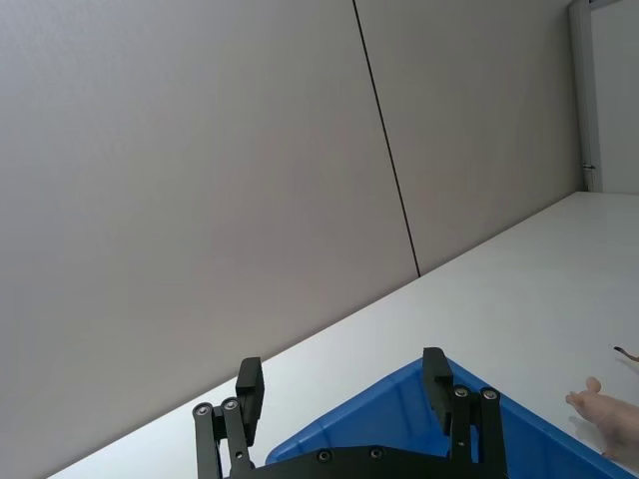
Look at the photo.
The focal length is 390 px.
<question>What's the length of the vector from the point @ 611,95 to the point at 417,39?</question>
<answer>379 mm</answer>
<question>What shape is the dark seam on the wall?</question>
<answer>A thin, straight line</answer>
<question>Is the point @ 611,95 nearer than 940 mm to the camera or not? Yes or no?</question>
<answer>Yes</answer>
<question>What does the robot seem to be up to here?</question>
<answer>Possibly moving objects into or out of a bin</answer>
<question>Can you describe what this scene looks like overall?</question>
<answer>A black two-fingered gripper reaches in from the bottom of the view, over a blue bin on a white surface. A pale pinkish object, partly cut off, lies to the right of the bin with a thin brown, dark-tipped item near it. Plain greyish panels with a dark seam between them rise behind the surface.</answer>
